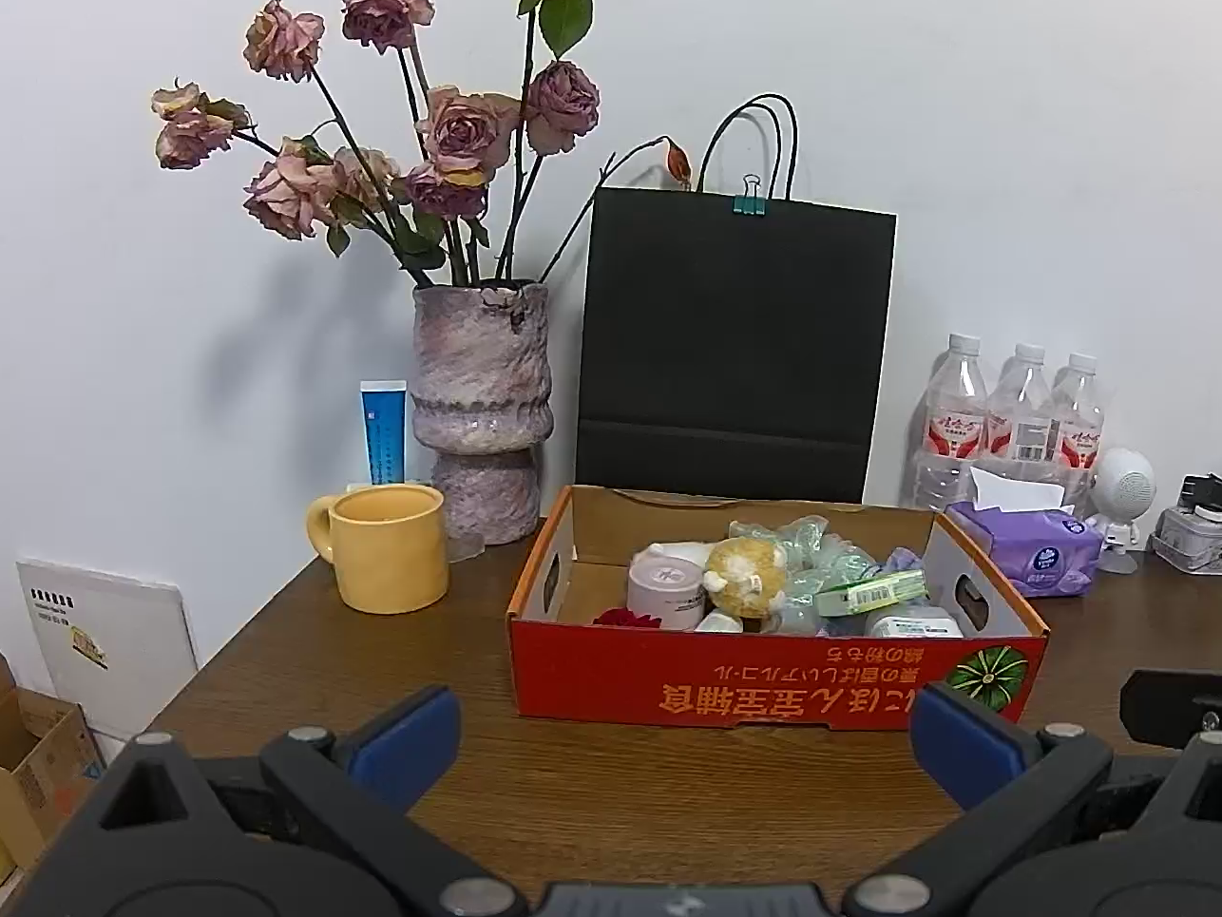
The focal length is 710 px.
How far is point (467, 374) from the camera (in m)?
0.579
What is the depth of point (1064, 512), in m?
0.633
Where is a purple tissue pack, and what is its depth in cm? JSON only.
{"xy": [1050, 552], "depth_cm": 59.5}
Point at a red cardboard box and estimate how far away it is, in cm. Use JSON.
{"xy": [575, 668], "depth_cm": 39.6}
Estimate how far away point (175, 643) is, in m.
0.822
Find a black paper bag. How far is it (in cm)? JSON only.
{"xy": [733, 334], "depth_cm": 57.5}
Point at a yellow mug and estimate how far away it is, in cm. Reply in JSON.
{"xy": [379, 535], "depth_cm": 49.0}
